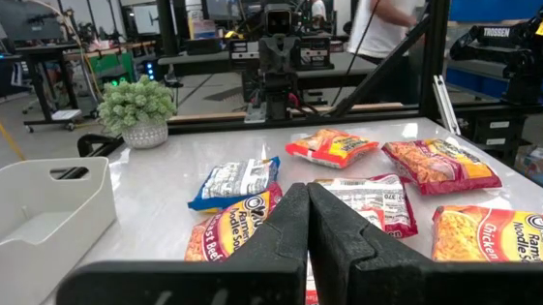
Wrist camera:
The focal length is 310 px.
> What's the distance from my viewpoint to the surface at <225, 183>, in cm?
43.5
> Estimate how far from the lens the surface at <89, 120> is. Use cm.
402.0
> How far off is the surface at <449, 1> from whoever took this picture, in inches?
25.3
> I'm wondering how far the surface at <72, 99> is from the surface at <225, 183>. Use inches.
185.3
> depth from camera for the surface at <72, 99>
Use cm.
426.4
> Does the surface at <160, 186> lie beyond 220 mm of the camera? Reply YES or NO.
YES
